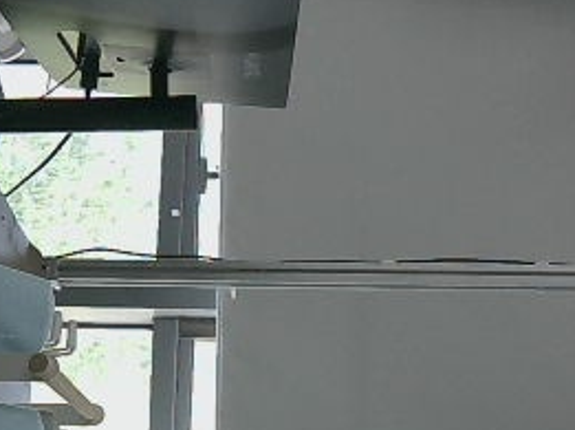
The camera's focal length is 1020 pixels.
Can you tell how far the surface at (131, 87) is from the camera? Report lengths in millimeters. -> 1347 mm
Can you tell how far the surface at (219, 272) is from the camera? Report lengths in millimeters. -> 1409 mm
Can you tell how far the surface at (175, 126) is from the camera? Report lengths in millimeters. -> 1230 mm
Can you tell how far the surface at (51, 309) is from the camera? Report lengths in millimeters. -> 724 mm
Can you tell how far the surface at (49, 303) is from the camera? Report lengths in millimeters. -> 721 mm
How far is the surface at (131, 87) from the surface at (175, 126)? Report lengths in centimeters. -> 15 cm
